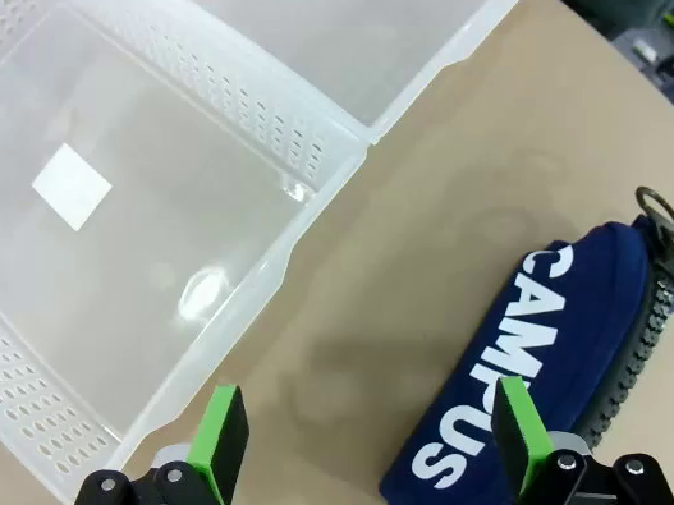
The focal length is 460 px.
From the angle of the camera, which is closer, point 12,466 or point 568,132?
point 12,466

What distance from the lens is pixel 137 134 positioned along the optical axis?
0.26 meters

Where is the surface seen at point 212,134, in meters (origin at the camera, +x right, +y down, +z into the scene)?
(-0.075, -0.070, 0.266)

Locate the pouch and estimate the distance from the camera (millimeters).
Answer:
(541,353), 215 millimeters

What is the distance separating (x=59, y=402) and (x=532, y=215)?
31.1cm

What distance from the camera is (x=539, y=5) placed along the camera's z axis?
31.4 centimetres

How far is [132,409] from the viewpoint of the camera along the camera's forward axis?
0.24m

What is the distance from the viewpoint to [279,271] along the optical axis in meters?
0.19

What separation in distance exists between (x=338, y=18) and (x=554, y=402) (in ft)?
0.87

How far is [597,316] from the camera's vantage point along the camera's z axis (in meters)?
0.19

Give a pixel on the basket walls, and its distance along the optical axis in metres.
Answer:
[274, 265], 0.186 metres

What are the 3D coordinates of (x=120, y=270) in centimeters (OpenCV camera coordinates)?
(-12.5, 1.0, 24.8)

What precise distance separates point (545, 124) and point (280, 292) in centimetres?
21.3

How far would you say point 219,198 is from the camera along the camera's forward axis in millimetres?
260

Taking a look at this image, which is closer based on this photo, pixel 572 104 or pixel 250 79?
pixel 250 79

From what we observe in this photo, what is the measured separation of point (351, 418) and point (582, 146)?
0.24 metres

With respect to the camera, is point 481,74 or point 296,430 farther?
point 481,74

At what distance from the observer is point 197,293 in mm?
251

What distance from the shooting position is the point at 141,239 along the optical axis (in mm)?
252
